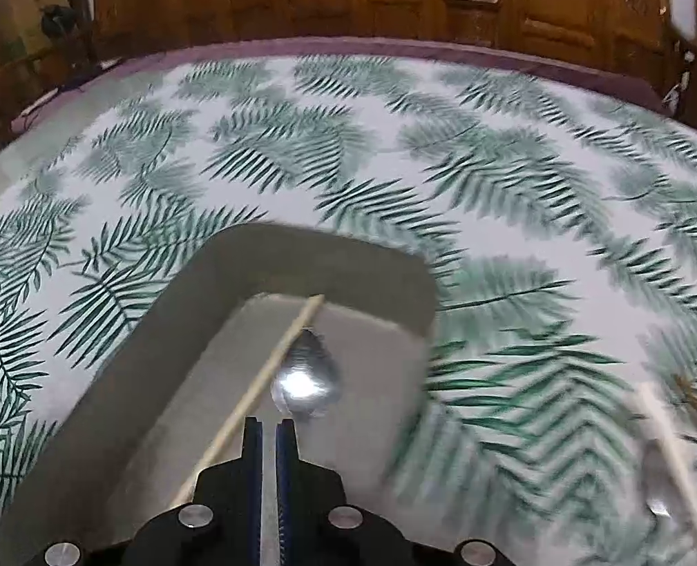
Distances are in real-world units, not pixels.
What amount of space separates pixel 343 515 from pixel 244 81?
2.050ft

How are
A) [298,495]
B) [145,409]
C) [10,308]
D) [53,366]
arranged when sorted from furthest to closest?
[10,308]
[53,366]
[145,409]
[298,495]

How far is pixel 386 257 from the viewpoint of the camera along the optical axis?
20.1 centimetres

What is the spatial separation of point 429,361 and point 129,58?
72.63 inches

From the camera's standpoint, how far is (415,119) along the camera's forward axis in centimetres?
42.3

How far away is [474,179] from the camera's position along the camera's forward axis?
1.104 ft

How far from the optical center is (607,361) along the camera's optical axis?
0.688 ft

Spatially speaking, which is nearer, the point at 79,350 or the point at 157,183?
the point at 79,350

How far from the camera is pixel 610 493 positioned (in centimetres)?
15.8

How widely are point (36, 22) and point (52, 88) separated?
0.35m

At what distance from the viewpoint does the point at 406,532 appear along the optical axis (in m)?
0.16

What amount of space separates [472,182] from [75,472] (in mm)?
333

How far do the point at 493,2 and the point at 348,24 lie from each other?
44.4cm

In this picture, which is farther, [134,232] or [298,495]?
[134,232]

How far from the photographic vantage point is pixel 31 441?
18.7 centimetres

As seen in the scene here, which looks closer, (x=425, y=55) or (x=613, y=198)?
(x=613, y=198)

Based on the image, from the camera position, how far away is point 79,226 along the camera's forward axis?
1.122 ft

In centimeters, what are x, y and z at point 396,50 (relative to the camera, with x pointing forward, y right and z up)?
(100.2, 15.0, 61.0)

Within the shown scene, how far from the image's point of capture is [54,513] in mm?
129

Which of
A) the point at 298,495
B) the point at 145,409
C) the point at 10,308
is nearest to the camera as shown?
the point at 298,495

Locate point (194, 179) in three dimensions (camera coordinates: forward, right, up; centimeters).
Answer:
(37.0, -13.9, 9.9)

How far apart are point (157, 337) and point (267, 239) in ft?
0.25

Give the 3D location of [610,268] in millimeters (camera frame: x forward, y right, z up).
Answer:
(259, 187, 15)
